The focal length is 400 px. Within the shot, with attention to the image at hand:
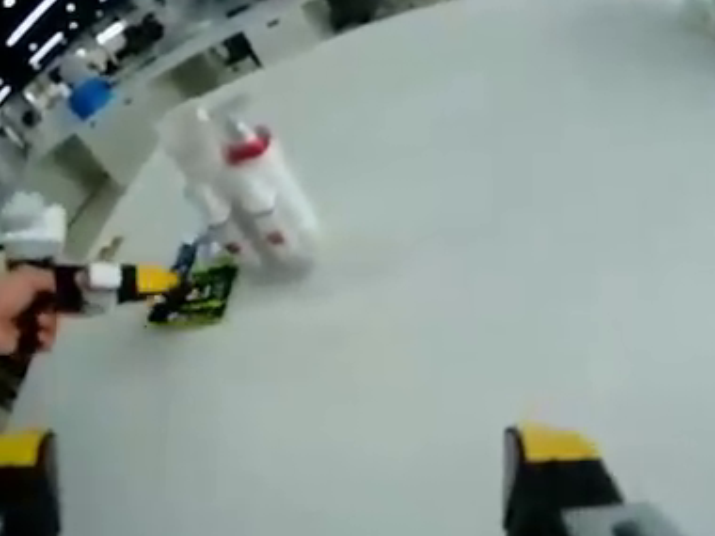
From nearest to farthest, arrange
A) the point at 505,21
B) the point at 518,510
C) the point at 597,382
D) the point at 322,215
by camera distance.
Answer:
the point at 518,510 → the point at 597,382 → the point at 322,215 → the point at 505,21

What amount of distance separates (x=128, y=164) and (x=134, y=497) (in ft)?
9.579

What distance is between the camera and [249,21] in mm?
2042

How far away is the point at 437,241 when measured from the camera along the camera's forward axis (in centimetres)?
34.1

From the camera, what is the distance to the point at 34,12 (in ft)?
9.430

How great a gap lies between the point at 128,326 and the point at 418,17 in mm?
909

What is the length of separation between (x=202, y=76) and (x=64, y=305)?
118.85 inches

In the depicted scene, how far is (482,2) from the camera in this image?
2.528 feet

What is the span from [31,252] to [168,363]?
176 mm

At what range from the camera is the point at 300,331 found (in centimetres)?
32.6

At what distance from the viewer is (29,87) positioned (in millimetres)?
3427

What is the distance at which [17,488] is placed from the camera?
0.054 m

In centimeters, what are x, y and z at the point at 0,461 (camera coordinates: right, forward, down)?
(-8.8, 6.0, 5.3)

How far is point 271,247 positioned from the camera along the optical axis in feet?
1.142

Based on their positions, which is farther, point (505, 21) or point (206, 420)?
point (505, 21)

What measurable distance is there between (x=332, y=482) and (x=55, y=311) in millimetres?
295

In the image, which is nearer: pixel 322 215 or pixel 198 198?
pixel 198 198

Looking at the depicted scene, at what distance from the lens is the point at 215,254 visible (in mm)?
438

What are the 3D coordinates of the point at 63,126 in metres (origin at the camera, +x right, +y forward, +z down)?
(-2.306, 2.355, -1.157)

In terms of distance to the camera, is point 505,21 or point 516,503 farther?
point 505,21

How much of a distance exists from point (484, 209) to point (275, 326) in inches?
8.49

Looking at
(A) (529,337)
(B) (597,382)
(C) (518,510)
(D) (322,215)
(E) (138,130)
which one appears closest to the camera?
(C) (518,510)

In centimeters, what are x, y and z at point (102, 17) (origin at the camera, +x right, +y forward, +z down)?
(-327.3, 369.9, -346.9)
